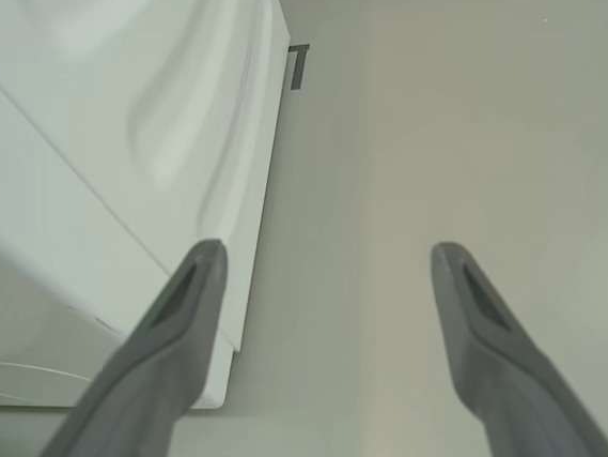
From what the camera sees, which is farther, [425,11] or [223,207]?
[425,11]

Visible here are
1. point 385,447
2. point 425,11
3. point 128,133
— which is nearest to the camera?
point 128,133

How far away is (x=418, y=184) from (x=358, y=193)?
54 millimetres

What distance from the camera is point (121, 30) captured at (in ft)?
0.885

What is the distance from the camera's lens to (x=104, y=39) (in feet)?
0.842

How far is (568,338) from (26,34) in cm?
37.3

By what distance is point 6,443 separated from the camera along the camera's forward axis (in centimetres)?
41.8

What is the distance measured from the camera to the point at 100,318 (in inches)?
9.86

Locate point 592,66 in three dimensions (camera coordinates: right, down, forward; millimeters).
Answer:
(281, -158, 506)

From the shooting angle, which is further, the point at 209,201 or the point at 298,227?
the point at 298,227

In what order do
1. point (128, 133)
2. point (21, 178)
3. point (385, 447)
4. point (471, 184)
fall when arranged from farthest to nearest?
point (471, 184) → point (385, 447) → point (128, 133) → point (21, 178)

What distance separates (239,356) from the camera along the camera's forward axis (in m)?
0.420

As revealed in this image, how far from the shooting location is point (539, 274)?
0.402 m

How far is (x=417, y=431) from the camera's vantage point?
359 mm

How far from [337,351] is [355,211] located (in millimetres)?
130

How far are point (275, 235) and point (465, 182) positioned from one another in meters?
0.176

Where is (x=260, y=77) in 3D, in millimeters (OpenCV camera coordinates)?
(-44, -145, 499)

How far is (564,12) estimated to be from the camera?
558mm

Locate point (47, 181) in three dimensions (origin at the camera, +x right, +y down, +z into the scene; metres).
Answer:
(-0.107, -0.020, 0.216)

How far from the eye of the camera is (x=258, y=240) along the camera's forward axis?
47.1 centimetres

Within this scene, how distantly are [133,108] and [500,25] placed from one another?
453mm

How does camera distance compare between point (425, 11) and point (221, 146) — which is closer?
point (221, 146)

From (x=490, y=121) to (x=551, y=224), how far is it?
0.124m
